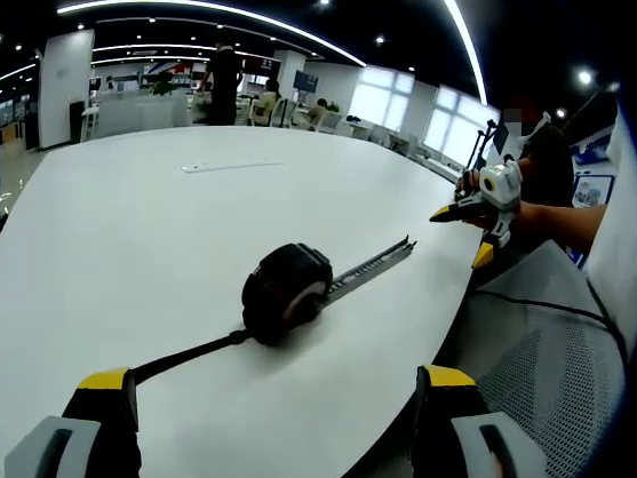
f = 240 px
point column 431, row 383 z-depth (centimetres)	7.7
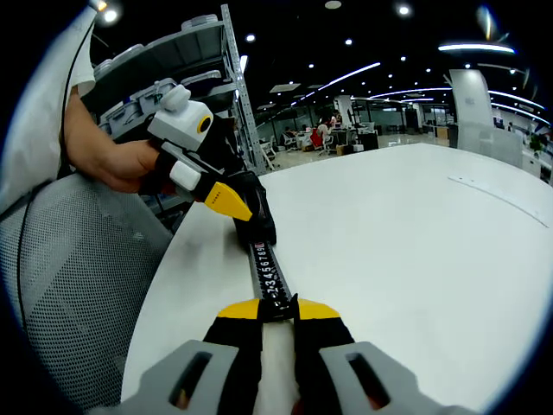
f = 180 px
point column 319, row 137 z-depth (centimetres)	484.4
